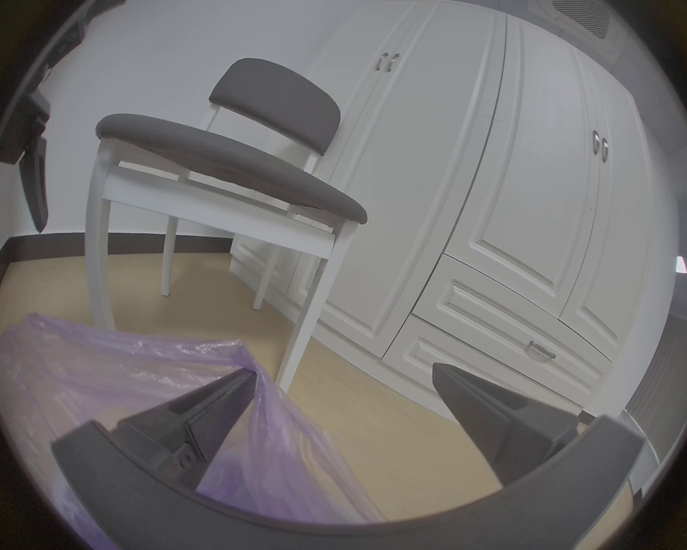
Question: Estimate, in the real 3D scene, the distance from pixel (447, 193) to pixel (253, 282). No need to be exact. Reply in plain English.
Answer: The 3D distance between pixel (447, 193) and pixel (253, 282) comes to 79 centimeters.

Question: Say whether pixel (297, 185) sits closer to the lens than pixel (447, 193) does.
Answer: yes

Question: nearer the camera? pixel (422, 215) or pixel (254, 331)
Reply in plain English.
Answer: Out of pixel (422, 215) and pixel (254, 331), closest to the camera is pixel (422, 215).

Question: Estimate depth: pixel (276, 148). No need to be exact. Reply in plain English.
Answer: The distance from the camera to pixel (276, 148) is 64 centimeters.

Question: depth from camera for pixel (337, 422)
No need to be exact. Reply in plain English.
Answer: In this image, the depth of pixel (337, 422) is roughly 37 centimeters.

Question: What is the distance between the camera and pixel (253, 282)? No need to be exact. Reply in plain English.
Answer: The distance from the camera to pixel (253, 282) is 76 centimeters.

Question: What is the Euclidean distance between pixel (254, 331) and pixel (297, 185)? No need to be exact. Reply in plain English.
Answer: The distance from pixel (254, 331) to pixel (297, 185) is 51 centimeters.

Question: How far do you reckon pixel (337, 422) is from pixel (276, 148)? No need to be exact. Reply in plain English.
Answer: As the crow flies, pixel (337, 422) to pixel (276, 148) is 94 centimeters.

